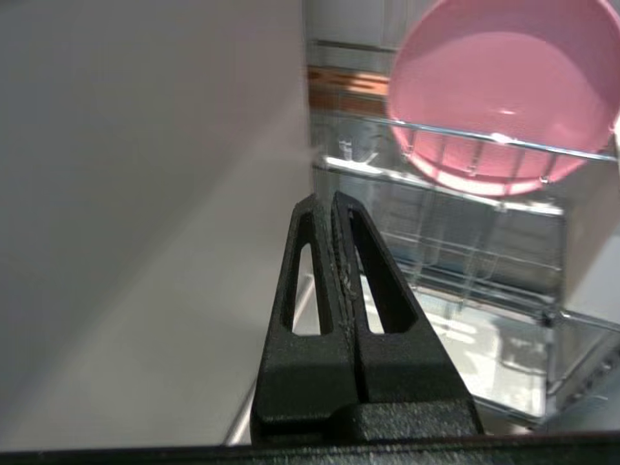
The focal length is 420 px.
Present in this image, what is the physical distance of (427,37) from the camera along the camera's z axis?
38.7cm

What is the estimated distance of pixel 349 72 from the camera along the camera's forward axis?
503 mm

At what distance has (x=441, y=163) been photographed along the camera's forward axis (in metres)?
0.45

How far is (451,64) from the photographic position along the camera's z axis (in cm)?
40.0

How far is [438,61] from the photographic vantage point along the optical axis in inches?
15.74
